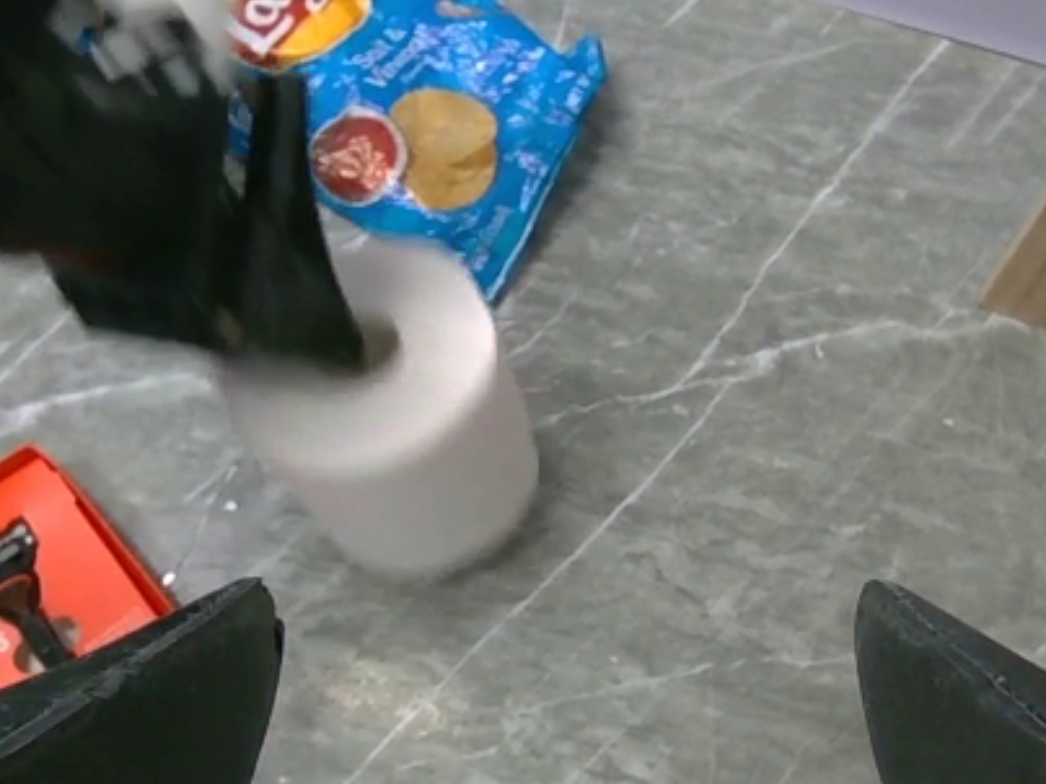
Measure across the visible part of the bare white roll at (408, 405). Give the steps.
Physical size ≈ 10.3 cm
Opposite edges: (304, 500), (493, 328)
Size in pixels = sqrt((493 - 304)^2 + (500 - 328)^2) = 256 px
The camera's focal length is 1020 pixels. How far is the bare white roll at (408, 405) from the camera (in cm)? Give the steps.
Distance = focal length * physical size / size in pixels = 1020 * 10.3 / 256 = 41.0 cm
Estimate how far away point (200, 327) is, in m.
0.332
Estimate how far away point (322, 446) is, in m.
0.391
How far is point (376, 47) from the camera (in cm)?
57.6
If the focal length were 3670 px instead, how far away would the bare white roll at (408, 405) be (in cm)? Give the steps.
Distance = focal length * physical size / size in pixels = 3670 * 10.3 / 256 = 147.7 cm
